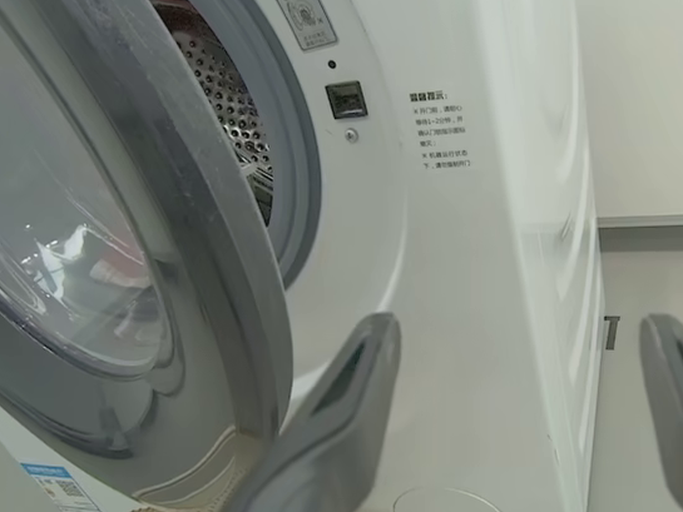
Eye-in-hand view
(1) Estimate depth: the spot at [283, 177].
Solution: 42.3 cm
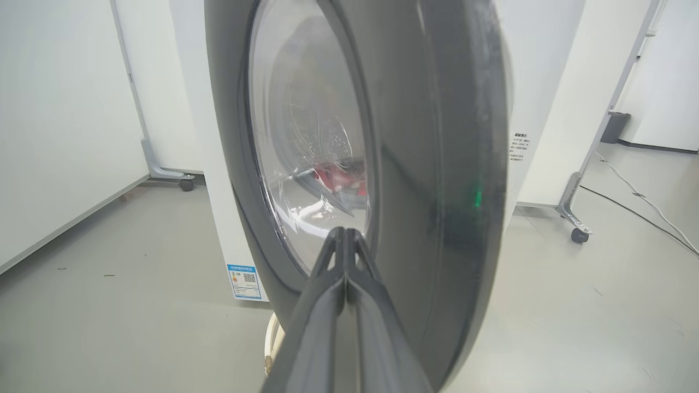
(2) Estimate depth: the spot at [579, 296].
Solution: 73.4 cm
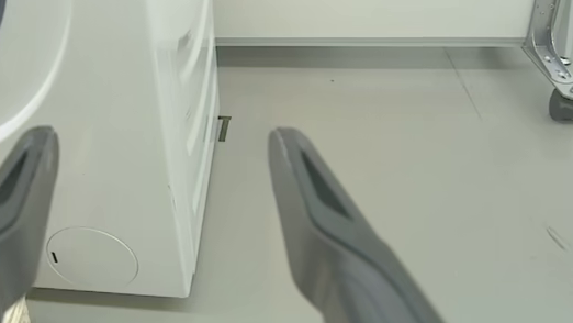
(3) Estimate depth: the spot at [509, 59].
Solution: 114.5 cm
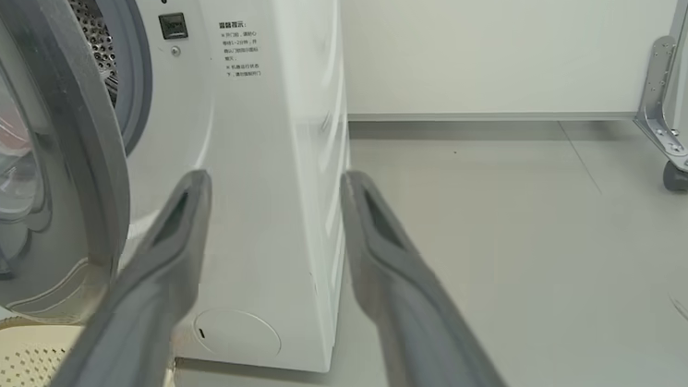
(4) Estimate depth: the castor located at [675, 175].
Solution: 83.4 cm
